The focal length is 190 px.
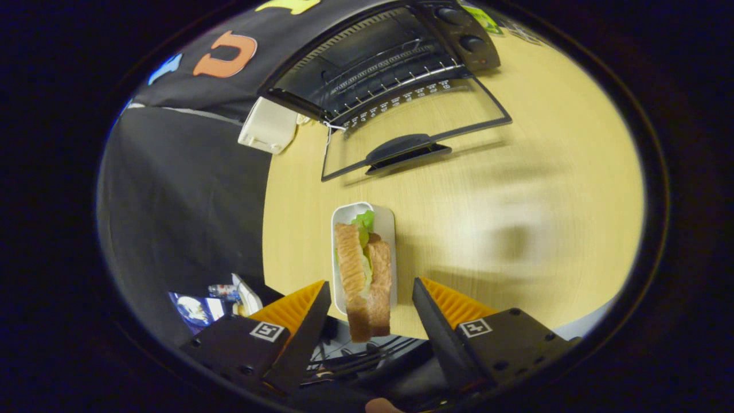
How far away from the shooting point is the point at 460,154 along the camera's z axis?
190mm

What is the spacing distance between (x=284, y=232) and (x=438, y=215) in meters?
0.349

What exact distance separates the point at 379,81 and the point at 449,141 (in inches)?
7.08

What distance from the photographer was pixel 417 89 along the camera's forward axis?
0.727ft

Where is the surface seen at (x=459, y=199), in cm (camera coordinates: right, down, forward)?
(9.5, -1.2, 18.5)

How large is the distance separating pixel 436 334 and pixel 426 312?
26mm

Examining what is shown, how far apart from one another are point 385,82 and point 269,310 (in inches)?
14.04

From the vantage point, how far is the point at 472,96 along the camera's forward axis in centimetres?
17.9

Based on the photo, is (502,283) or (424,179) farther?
(424,179)

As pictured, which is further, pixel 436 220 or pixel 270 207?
pixel 270 207

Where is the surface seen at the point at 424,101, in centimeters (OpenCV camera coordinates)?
(7.9, -18.9, 22.7)

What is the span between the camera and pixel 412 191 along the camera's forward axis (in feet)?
0.733

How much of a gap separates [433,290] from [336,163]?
0.909 feet

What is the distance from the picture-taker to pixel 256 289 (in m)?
0.726

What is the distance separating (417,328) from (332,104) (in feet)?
1.384

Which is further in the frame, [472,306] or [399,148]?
[399,148]

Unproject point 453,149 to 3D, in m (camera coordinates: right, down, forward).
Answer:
(0.098, -0.082, 0.197)

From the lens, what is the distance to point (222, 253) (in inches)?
24.11

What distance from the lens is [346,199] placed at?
11.41 inches

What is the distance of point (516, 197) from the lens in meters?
0.145

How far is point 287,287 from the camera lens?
1.154 feet

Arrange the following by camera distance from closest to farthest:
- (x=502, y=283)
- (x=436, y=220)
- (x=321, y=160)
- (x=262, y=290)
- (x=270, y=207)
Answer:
(x=502, y=283)
(x=436, y=220)
(x=321, y=160)
(x=270, y=207)
(x=262, y=290)

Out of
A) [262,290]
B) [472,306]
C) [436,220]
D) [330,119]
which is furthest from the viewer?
[262,290]
